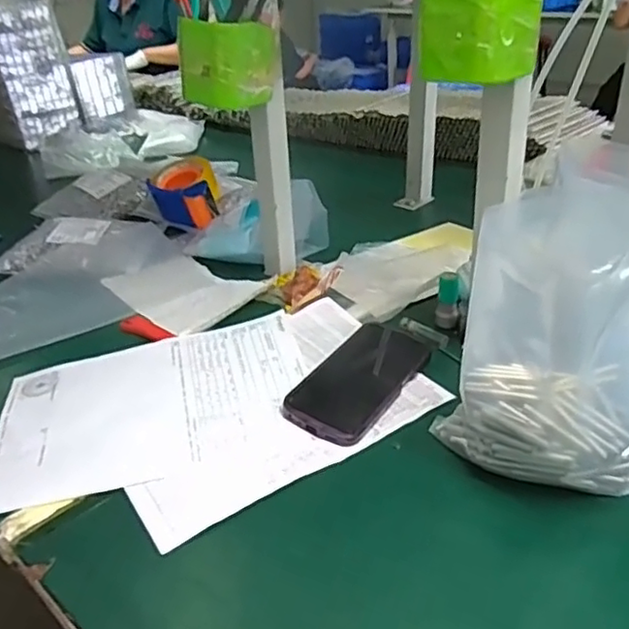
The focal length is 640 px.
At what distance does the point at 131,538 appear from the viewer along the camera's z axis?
48.1cm

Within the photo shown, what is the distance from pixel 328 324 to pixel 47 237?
0.47m

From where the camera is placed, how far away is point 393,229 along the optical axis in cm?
103.4

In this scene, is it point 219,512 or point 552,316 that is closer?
point 552,316

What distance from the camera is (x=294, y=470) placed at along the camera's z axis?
1.737ft

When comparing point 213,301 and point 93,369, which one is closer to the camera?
point 93,369

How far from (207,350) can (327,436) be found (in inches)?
7.49

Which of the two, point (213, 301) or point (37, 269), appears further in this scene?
point (37, 269)

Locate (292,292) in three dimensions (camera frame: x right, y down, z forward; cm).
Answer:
(-2.7, -2.7, 76.5)

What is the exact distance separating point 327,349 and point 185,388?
0.15m

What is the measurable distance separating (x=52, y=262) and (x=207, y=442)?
476 mm

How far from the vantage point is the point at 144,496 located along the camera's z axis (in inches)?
20.45

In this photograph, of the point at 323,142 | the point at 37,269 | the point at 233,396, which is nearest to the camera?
the point at 233,396

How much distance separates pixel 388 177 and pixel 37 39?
101.4 cm

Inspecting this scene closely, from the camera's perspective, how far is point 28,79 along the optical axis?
5.257 feet

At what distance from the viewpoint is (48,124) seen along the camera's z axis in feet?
5.48

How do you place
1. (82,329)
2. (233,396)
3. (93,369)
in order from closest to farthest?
(233,396) < (93,369) < (82,329)

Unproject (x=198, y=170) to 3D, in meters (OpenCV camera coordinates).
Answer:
(-0.190, -0.236, 1.049)

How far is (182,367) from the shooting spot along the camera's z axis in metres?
0.66

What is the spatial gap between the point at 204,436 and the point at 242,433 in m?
0.03

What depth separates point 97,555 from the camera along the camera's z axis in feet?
1.54

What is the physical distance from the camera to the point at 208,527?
484 millimetres

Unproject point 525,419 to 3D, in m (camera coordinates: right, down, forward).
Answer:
(0.158, 0.078, 0.478)
